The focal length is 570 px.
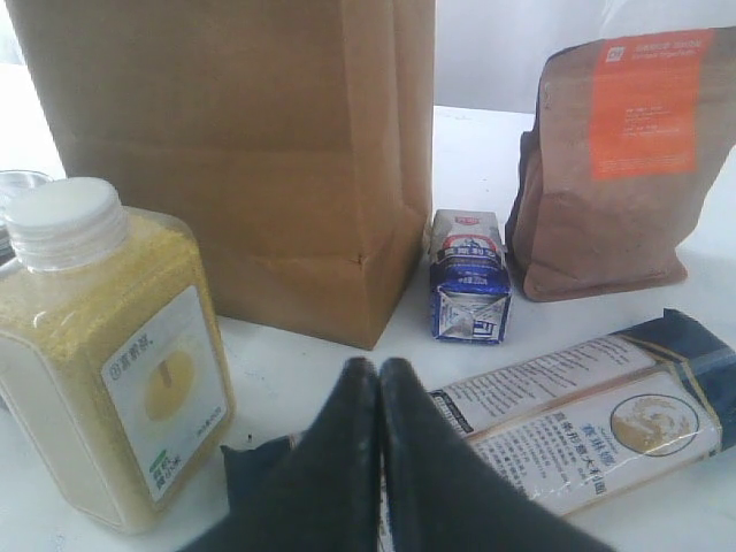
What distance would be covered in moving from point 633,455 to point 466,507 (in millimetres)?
239

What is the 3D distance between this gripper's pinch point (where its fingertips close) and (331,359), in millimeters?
249

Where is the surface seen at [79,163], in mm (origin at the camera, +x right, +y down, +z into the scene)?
(-174, -53, 347)

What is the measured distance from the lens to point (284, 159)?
0.299 m

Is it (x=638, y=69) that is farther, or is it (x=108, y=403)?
(x=638, y=69)

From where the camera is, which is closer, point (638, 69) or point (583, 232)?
point (638, 69)

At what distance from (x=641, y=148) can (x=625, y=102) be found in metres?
0.033

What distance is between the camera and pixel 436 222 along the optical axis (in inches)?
16.70

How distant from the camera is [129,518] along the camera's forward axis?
0.266 meters

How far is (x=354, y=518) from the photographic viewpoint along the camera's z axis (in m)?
0.066

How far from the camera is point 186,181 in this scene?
13.04 inches

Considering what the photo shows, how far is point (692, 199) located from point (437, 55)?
1.583 feet

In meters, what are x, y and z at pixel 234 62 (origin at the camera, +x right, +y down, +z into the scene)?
(-0.064, -0.091, 0.274)

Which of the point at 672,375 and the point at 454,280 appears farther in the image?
the point at 454,280

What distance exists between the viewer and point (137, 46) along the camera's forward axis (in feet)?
0.944

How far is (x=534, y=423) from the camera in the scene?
283 mm

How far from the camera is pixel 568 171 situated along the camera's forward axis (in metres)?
0.352

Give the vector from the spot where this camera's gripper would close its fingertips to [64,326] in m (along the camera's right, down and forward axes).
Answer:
(-0.110, -0.005, 0.090)

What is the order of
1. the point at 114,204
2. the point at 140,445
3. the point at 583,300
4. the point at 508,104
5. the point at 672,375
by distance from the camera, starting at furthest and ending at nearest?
the point at 508,104 → the point at 583,300 → the point at 672,375 → the point at 140,445 → the point at 114,204

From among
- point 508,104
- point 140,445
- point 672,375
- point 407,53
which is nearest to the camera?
point 140,445

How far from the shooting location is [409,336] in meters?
0.379

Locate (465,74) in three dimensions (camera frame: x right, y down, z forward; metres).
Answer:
(0.134, -0.242, 0.774)

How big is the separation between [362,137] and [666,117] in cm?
18.7

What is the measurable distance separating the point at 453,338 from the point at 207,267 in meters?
0.168

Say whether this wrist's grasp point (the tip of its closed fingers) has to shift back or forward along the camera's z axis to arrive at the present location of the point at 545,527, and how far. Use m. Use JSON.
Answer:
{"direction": "back", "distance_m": 0.057}

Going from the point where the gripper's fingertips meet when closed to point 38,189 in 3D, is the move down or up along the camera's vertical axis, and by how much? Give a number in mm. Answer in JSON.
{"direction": "up", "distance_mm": 57}

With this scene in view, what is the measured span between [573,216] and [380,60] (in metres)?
0.168
